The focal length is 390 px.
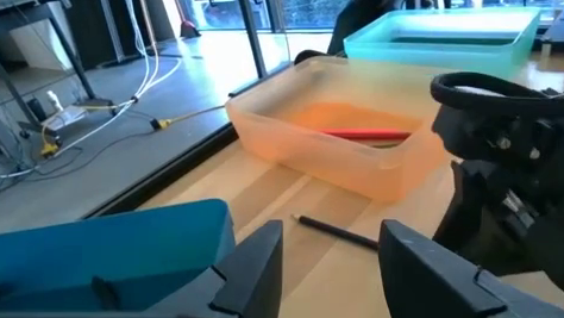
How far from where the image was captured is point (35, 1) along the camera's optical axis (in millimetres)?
2932

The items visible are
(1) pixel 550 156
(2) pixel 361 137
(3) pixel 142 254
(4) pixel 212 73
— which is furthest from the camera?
(4) pixel 212 73

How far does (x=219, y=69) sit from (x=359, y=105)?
3.62 metres

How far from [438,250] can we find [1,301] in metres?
0.41

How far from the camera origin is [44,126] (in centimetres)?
327.0

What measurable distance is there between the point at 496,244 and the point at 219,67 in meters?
4.07

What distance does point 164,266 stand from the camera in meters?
0.36

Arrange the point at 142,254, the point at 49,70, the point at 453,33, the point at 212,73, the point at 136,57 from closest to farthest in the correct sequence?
the point at 142,254 → the point at 453,33 → the point at 212,73 → the point at 49,70 → the point at 136,57

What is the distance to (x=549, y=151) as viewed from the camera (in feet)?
0.66

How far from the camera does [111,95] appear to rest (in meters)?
3.87

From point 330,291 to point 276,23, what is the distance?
3.73 m

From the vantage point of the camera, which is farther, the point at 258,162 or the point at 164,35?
the point at 164,35

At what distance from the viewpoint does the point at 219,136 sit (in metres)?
0.56

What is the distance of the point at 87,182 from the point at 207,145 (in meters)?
2.29

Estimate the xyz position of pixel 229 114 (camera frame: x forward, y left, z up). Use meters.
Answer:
(0.522, 0.070, 0.058)

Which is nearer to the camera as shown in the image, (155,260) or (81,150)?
(155,260)

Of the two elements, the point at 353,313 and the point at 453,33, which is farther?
the point at 453,33

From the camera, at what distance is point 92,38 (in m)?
4.67

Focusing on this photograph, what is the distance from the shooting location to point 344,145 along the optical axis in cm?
36.3

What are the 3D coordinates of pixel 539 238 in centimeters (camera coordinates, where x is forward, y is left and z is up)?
(19.6, -13.6, -4.2)

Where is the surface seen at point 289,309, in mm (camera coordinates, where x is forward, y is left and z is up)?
(295, -6, -117)

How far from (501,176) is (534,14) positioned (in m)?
0.49

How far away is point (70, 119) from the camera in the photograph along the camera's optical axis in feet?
11.15
